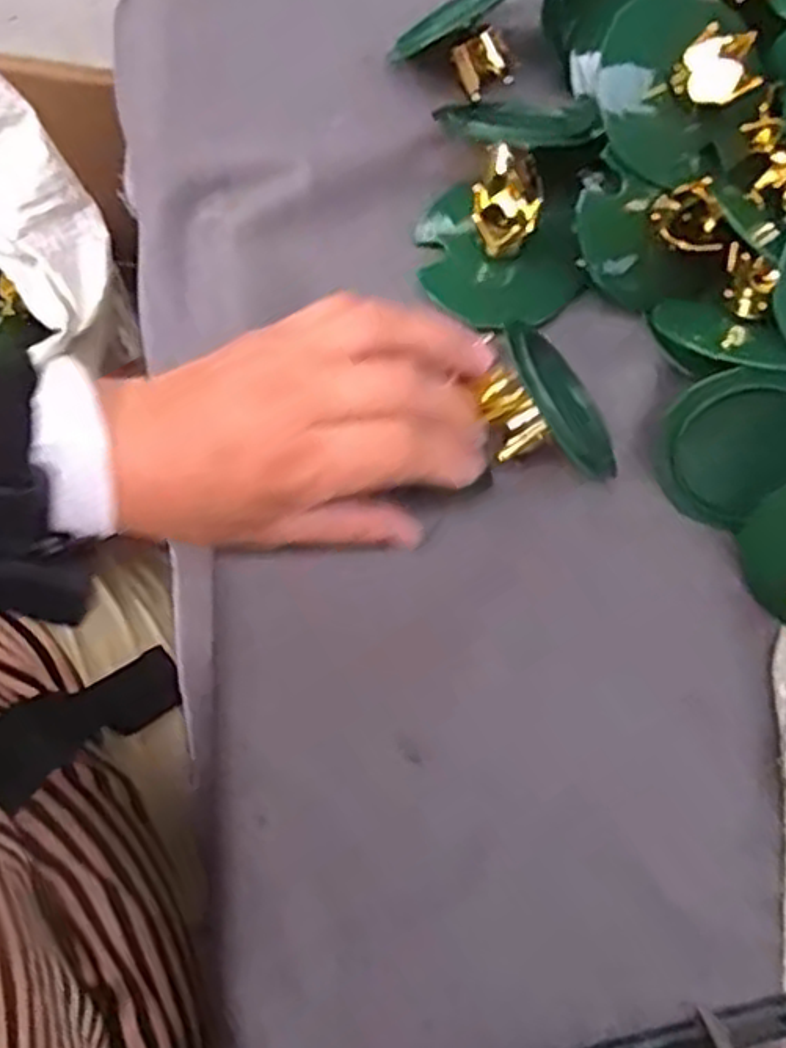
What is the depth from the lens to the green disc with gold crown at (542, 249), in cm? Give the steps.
Edge pixels: (492, 153), (491, 332)
Actual span parallel to the image plane: about 8.1 cm
Apparent span = sqrt((492 - 491)^2 + (332 - 153)^2) = 179 px
Focal length: about 950 px
Depth = focal length * actual span / apparent span = 950 * 8.1 / 179 = 43.0 cm
